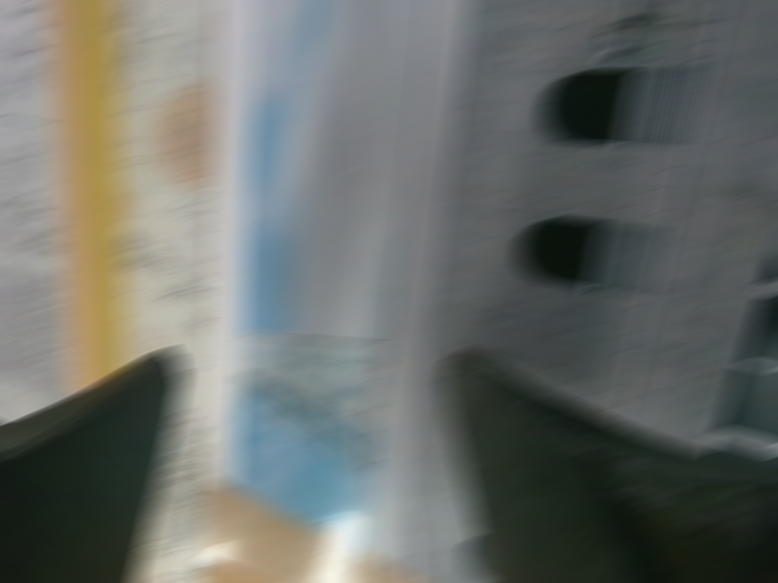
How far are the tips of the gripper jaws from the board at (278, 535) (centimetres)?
10.1 centimeters
